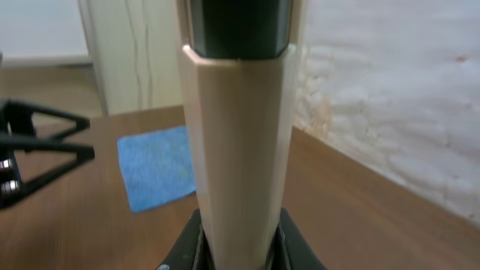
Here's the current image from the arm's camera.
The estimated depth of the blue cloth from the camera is 20.7 in.
